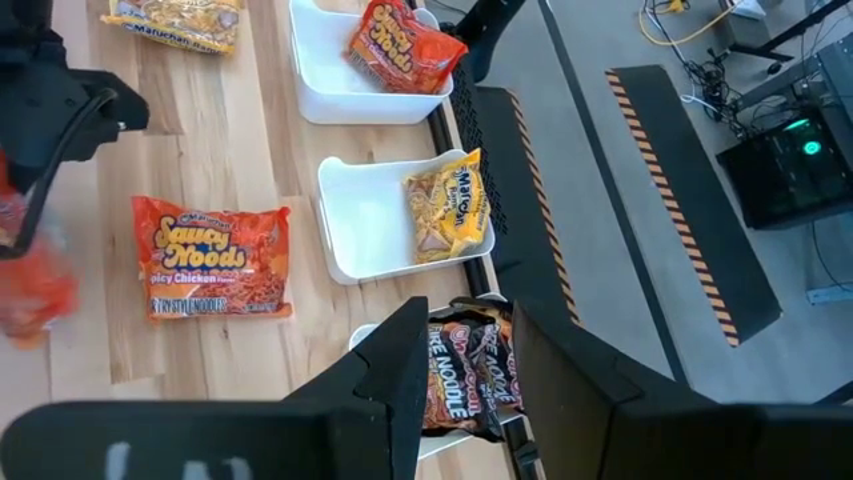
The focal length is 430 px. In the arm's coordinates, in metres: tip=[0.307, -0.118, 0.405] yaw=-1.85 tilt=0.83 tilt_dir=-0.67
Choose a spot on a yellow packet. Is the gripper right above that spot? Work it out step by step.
Yellow packet: pixel (445, 192)
Where the gripper would land: (296, 392)
Error right in the picture ≈ 0.136 m
Error up in the picture ≈ 0.226 m
Picture right, in the arm's axes = (cos(yaw), sin(yaw)) = (cos(-1.85), sin(-1.85)) = (-0.276, -0.961)
Picture up, in the arm's axes = (-sin(yaw), cos(yaw)) = (0.961, -0.276)
Move = error right × picture right + error up × picture up = 0.136 × (-0.276, -0.961) + 0.226 × (0.961, -0.276) = (0.180, -0.193) m
New position = tip + move = (0.307, -0.118) + (0.180, -0.193) = (0.487, -0.311) m
Length of the move = √(0.180² + (-0.193)²) = 0.264 m
Lined up (within 0.02 m)? 0.264 ≥ 0.02, so no
